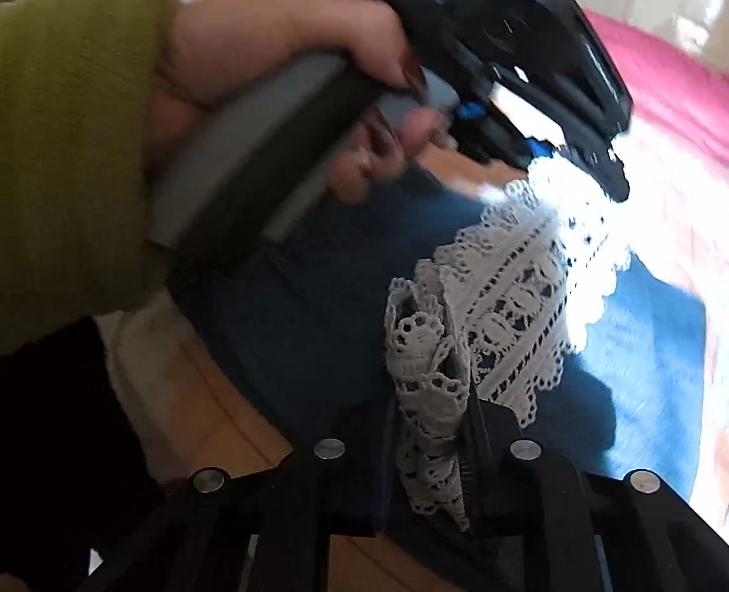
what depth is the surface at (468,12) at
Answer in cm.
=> approximately 9.0 centimetres
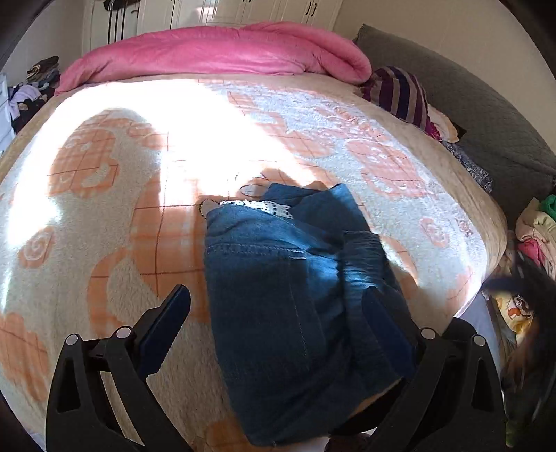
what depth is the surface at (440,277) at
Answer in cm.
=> approximately 24.0 centimetres
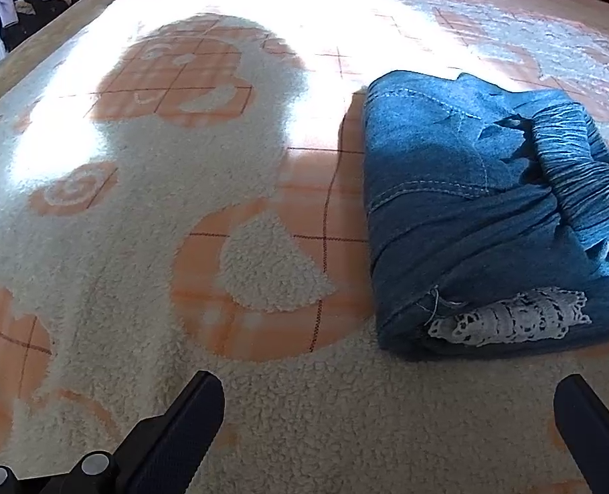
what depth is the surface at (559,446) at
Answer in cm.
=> approximately 13.1 centimetres
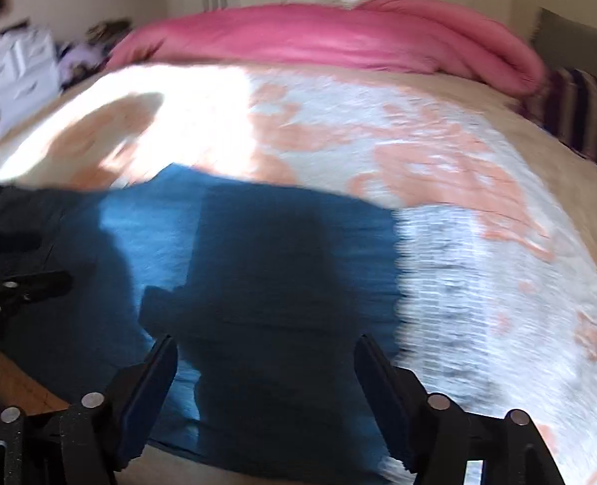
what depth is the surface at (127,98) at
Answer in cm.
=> approximately 52.9 centimetres
